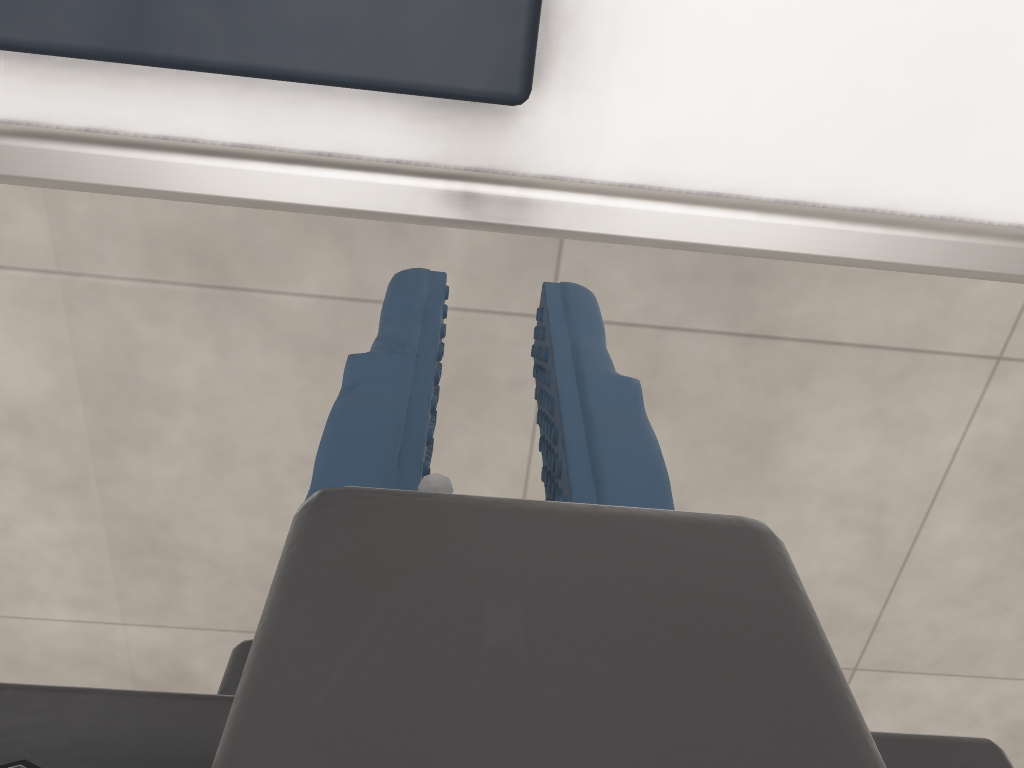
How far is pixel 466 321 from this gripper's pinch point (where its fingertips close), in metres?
0.86

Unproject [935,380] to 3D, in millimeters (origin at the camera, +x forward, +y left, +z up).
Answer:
(1081, -567, 5)

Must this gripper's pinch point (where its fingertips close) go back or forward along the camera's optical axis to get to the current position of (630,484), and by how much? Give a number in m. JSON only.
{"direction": "back", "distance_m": 0.061}

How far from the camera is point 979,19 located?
19.2 cm

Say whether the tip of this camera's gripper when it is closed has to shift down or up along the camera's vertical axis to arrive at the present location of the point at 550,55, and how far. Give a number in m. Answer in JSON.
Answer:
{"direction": "up", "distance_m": 0.064}

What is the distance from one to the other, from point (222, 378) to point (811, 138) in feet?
3.18

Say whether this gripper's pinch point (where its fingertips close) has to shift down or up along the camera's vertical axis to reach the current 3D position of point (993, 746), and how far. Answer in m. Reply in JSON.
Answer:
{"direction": "down", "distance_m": 0.044}

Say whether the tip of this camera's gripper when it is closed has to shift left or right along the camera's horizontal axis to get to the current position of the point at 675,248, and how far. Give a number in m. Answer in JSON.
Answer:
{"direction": "right", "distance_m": 0.048}

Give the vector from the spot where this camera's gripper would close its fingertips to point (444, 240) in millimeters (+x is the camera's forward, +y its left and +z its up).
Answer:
(802, 77, 158)

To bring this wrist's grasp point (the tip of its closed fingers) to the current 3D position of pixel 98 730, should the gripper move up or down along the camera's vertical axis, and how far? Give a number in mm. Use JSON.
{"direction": "down", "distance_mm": 40}

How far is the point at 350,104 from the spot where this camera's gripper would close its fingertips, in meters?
0.07

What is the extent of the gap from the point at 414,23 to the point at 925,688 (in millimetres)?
1542

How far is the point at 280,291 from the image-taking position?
3.278 feet

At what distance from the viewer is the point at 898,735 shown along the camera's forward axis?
6.5 centimetres

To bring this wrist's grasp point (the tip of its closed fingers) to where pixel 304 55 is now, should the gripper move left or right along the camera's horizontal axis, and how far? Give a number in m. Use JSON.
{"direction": "left", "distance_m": 0.041}

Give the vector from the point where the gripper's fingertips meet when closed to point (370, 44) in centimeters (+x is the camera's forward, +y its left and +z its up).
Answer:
(0.8, 2.6, 5.9)

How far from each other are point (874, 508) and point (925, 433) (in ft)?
0.45

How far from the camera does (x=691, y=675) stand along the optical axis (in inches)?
1.59

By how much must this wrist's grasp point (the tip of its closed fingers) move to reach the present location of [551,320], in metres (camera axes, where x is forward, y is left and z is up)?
(-0.020, -0.012, -0.003)

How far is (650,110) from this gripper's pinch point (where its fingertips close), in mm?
74
